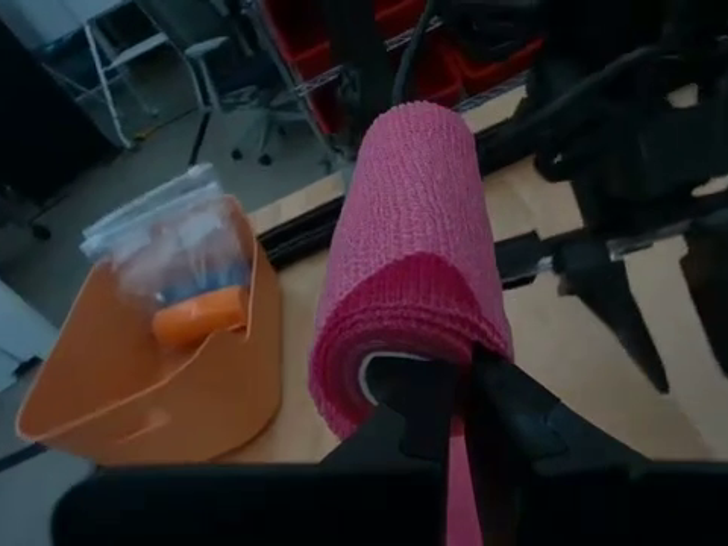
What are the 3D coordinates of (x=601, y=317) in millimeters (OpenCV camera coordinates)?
(128, 24, 252)

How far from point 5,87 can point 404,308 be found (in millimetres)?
4790

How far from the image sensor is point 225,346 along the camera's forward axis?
1.300 feet

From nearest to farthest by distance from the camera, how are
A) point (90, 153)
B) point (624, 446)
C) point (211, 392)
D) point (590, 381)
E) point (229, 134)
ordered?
point (624, 446) < point (590, 381) < point (211, 392) < point (229, 134) < point (90, 153)

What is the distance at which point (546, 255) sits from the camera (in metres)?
0.24

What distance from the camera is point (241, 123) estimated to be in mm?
3849

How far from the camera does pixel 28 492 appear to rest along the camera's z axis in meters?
1.85

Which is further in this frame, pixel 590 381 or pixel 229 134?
pixel 229 134

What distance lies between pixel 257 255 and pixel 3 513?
6.279 ft

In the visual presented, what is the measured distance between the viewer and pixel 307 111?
1884 mm

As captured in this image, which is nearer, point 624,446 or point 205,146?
point 624,446

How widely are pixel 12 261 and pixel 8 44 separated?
162.0 centimetres

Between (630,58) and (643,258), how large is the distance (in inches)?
9.20

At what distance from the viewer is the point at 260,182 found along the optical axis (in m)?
2.92

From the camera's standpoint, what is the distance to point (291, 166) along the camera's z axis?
9.570 feet

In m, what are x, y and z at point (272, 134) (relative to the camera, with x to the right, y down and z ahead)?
(-0.608, -0.936, 3.392)

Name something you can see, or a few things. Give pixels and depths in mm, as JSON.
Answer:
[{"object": "roll", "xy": [414, 228], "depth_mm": 111}]

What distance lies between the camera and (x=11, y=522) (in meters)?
1.77
